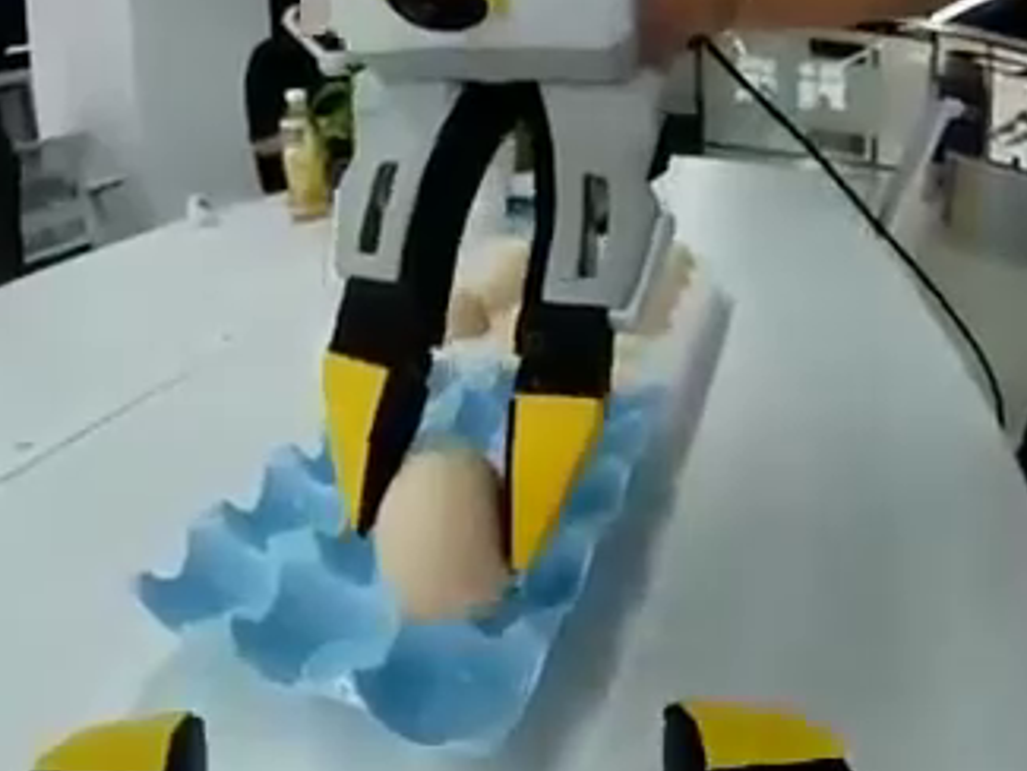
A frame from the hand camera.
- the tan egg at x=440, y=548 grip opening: 3.3 cm.
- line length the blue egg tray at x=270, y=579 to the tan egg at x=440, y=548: 8.2 cm.
